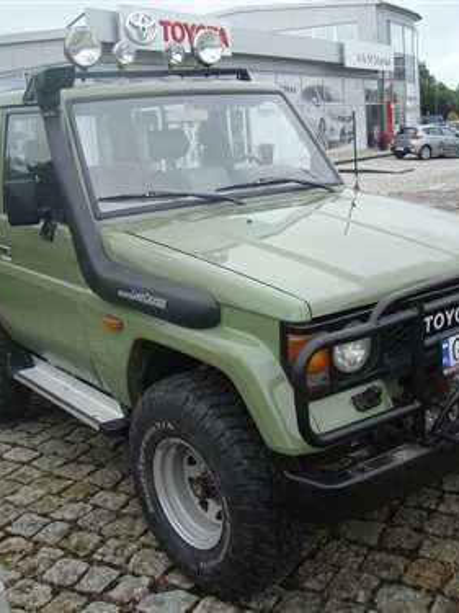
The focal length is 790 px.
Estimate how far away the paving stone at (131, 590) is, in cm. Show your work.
Edge pixels: (108, 592), (148, 592)
Physical size ≈ 16.8 cm
Size in the image = 148 - 108 = 40 px
Distance from the camera = focal length × physical size / size in the image = 790 × 16.8 / 40 = 331.8 cm
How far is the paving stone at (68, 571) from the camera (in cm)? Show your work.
Edge pixels: (46, 571), (85, 571)
Physical size ≈ 17.5 cm
Size in the image = 85 - 46 = 39 px
Distance from the camera = focal length × physical size / size in the image = 790 × 17.5 / 39 = 354.5 cm
